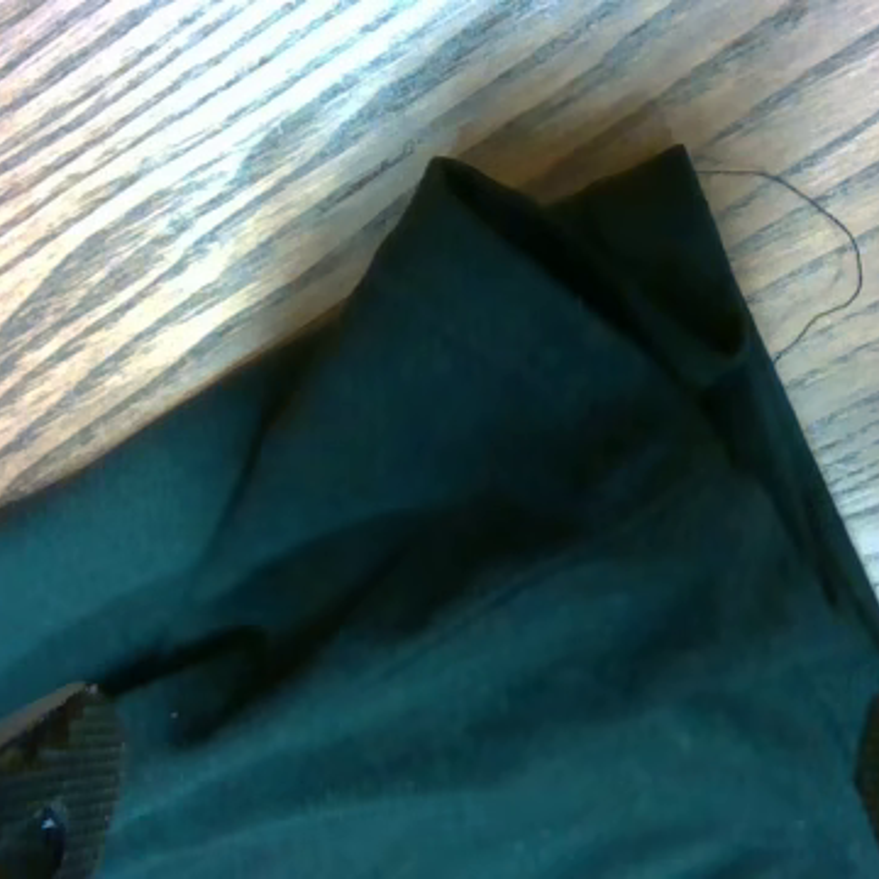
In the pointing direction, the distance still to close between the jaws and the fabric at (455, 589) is 6.8cm.
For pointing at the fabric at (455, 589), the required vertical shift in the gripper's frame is down.
